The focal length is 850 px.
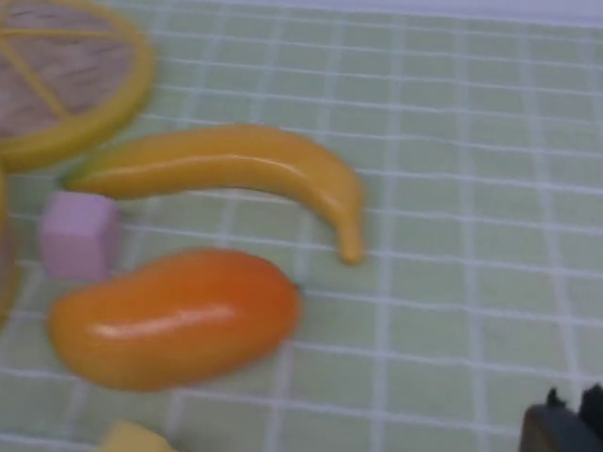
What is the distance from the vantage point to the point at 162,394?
0.392 meters

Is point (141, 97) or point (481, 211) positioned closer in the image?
point (481, 211)

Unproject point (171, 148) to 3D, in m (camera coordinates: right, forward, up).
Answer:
(-0.075, 0.493, 0.045)

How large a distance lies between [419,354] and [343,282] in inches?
2.39

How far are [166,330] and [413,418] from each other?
119 mm

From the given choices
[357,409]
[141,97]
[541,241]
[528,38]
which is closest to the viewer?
[357,409]

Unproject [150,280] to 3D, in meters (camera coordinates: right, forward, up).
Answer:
(-0.068, 0.380, -0.025)

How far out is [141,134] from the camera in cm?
55.3

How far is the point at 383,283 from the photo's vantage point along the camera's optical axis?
0.459 metres

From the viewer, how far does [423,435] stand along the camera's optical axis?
38.4cm

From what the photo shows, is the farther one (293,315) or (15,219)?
(15,219)

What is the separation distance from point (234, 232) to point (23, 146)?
5.68 inches

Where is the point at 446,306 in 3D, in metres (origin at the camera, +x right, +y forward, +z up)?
(0.075, 0.447, -0.042)

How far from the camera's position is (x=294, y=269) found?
46.4cm

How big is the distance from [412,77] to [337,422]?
310mm

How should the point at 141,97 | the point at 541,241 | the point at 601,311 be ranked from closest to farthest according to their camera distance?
the point at 601,311 < the point at 541,241 < the point at 141,97

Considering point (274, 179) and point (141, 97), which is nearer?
point (274, 179)

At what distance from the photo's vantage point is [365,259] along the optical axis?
0.472m

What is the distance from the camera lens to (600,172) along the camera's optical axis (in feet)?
1.778

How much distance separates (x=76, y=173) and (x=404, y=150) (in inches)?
8.11

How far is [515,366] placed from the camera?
16.46 inches

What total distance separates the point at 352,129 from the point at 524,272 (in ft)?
0.518

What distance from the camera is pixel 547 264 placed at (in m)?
0.475
